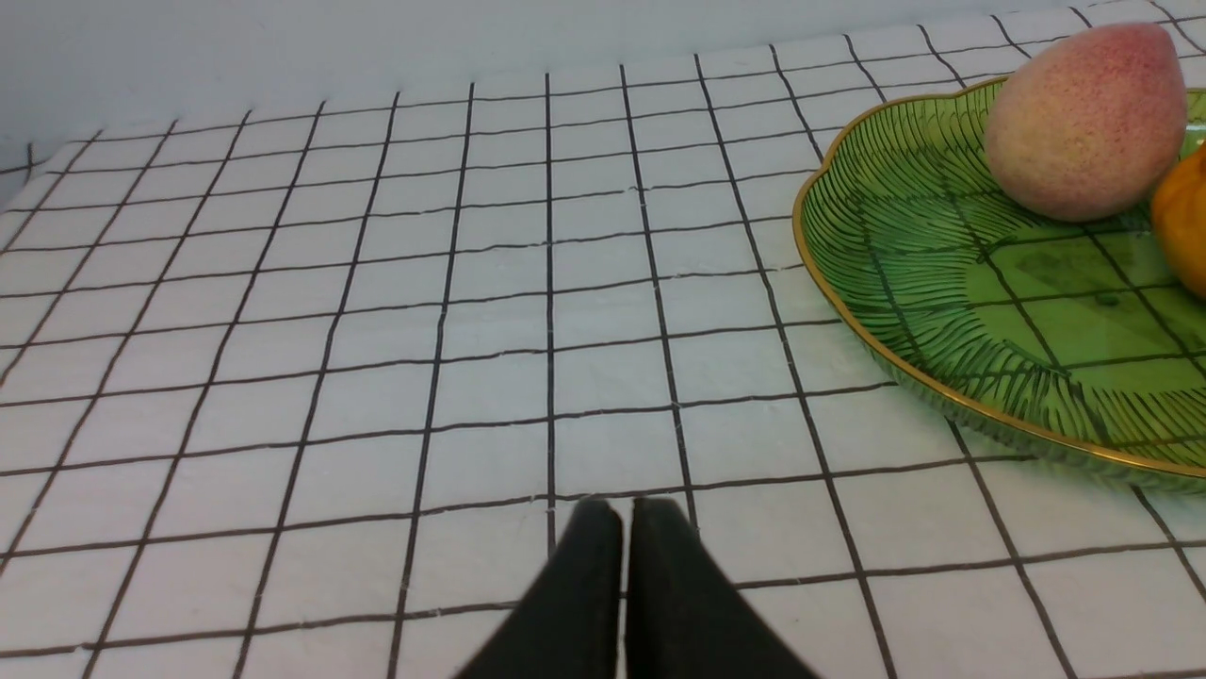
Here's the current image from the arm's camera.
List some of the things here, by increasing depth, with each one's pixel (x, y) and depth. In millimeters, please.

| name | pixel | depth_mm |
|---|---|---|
| green glass plate | [1080, 345] | 335 |
| pink peach | [1085, 129] | 354 |

